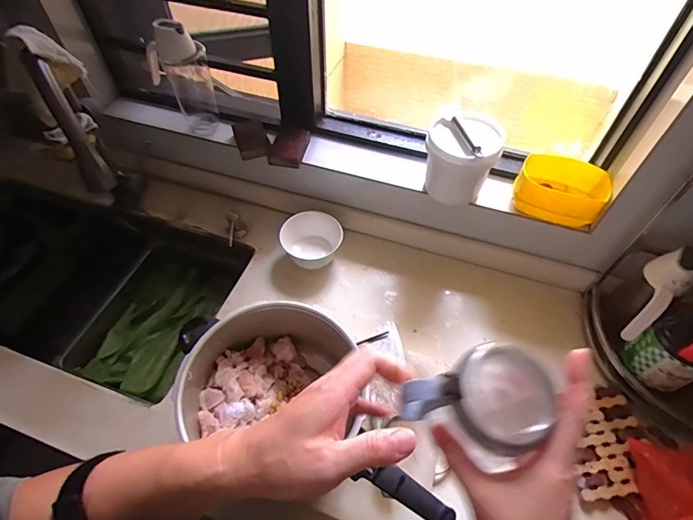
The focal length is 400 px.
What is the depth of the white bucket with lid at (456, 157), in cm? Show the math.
Edge pixels: (464, 114), (464, 204)
Actual span ≈ 16.5 cm
Span in pixels = 204 − 114 = 90 px
Distance = focal length × actual span / span in pixels = 400 × 16.5 / 90 = 73.3 cm
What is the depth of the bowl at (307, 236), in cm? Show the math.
Edge pixels: (278, 236), (343, 236)
Actual span ≈ 13.7 cm
Span in pixels = 343 − 278 = 65 px
Distance = focal length × actual span / span in pixels = 400 × 13.7 / 65 = 84.3 cm
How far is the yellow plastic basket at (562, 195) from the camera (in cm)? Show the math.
Edge pixels: (515, 178), (608, 202)
Actual span ≈ 17.4 cm
Span in pixels = √((608 − 515)² + (202 − 178)²) = 96 px
Distance = focal length × actual span / span in pixels = 400 × 17.4 / 96 = 72.5 cm
